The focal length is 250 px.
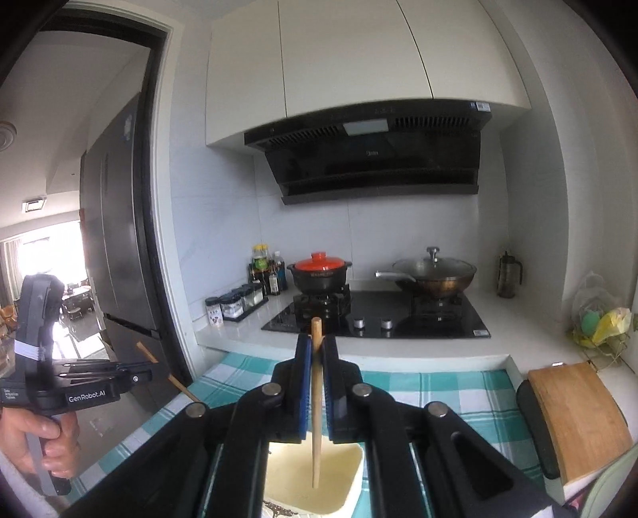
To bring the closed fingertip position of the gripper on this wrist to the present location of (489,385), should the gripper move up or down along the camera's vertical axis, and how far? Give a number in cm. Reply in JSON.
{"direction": "down", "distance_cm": 23.9}

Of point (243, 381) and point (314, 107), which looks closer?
point (243, 381)

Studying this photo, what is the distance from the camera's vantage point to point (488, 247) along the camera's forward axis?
920mm

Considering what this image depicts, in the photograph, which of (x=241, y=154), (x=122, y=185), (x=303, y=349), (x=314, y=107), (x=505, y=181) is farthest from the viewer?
(x=241, y=154)

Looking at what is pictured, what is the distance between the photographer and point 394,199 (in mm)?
1033

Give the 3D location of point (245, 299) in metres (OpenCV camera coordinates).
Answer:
(-0.289, 0.098, 0.981)

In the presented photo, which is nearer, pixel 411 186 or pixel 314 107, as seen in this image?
pixel 314 107

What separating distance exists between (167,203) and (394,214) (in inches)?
36.72

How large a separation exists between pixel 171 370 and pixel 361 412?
1.092 metres

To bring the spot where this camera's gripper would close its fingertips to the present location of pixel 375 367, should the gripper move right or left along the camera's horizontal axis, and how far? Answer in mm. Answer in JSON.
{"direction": "right", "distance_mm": 162}

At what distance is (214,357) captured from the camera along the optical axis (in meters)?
0.843

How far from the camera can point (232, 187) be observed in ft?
3.443

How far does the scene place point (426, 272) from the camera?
71.8 centimetres

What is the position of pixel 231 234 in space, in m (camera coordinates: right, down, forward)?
(-0.381, -0.187, 1.058)

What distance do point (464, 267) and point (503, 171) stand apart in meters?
0.587

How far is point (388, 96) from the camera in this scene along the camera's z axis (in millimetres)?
594

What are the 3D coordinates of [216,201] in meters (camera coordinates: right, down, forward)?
(-0.421, -0.319, 0.954)

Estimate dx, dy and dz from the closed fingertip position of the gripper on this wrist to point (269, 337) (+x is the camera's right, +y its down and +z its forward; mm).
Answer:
(-149, 166, 643)

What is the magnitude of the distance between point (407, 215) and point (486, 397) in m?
0.829

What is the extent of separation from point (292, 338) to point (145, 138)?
0.885 metres

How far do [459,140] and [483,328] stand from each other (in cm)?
68.3

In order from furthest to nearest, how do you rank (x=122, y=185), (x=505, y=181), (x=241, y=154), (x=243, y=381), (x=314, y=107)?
(x=241, y=154) > (x=505, y=181) > (x=122, y=185) > (x=314, y=107) > (x=243, y=381)

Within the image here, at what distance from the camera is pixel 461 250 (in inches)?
38.29

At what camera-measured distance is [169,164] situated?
0.683 metres

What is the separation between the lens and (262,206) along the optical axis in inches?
49.39

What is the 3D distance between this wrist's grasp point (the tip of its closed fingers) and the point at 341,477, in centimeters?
29.2

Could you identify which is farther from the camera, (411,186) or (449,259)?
(411,186)
